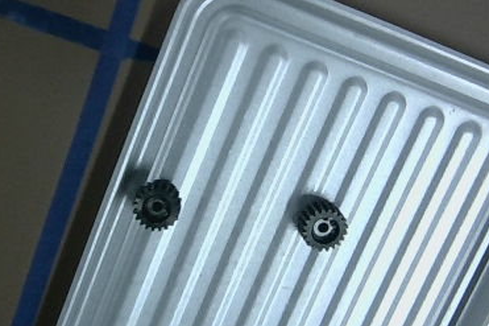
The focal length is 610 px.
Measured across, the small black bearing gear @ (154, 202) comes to 20 millimeters.
